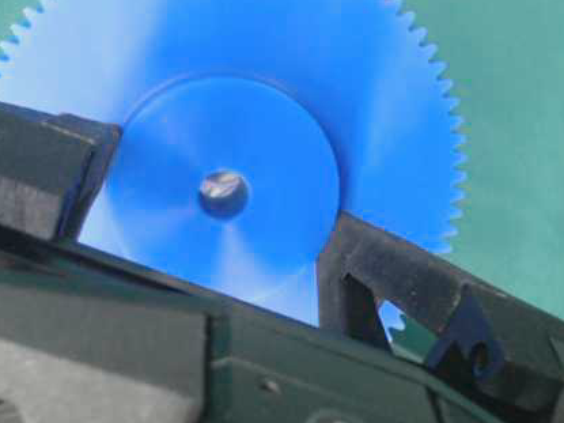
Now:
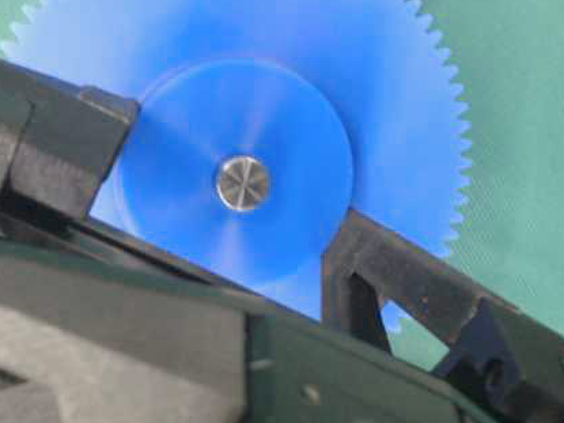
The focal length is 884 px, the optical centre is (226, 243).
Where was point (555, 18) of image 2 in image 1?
out of view
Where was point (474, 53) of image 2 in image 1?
[462, 15]
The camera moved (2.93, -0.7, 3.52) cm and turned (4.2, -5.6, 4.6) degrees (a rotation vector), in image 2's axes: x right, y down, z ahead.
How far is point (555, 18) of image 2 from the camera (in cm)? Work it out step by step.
In image 1: out of view, so can't triangulate
Estimated depth: about 24.5 cm
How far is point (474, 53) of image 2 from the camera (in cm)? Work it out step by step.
In image 1: (462, 15)
Lens distortion: small
Without the rotation = (462, 15) rotated by (-4.2, 5.6, -4.6) degrees = (535, 55)
Disparity in x = 535 - 474 = 61 px
Pixels from centre = 535 - 226 = 309 px
Depth = (focal length * move right - pixels from centre * move ahead) / disparity = (884 * 2.93 - 309 * 3.52) / 61 = (2590.12 - 1087.68) / 61 = 1502.44 / 61 = 24.6 cm
